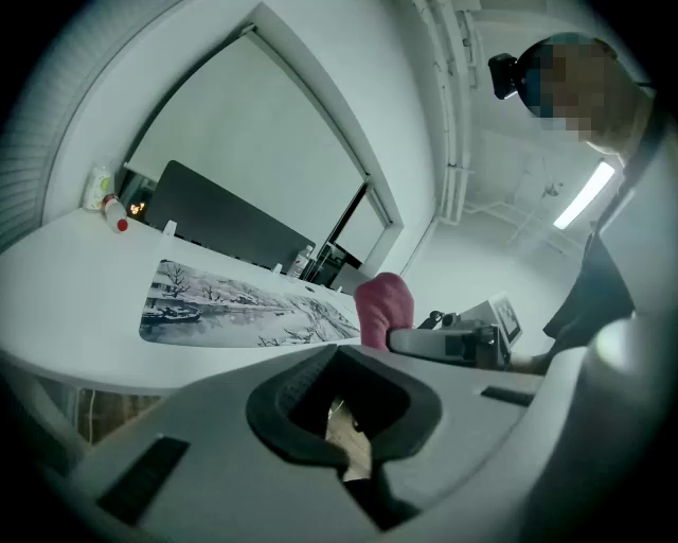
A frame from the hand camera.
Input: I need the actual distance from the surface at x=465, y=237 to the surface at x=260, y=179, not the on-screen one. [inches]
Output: 129.0 in.
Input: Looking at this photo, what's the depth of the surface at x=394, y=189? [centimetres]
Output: 138.0 cm.
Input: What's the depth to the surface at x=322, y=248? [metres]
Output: 1.317 m.
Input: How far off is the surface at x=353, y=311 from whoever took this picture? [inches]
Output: 42.1 in.
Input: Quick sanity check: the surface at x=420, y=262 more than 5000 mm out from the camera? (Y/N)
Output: N.
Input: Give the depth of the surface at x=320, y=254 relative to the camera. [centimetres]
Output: 133.3 cm.
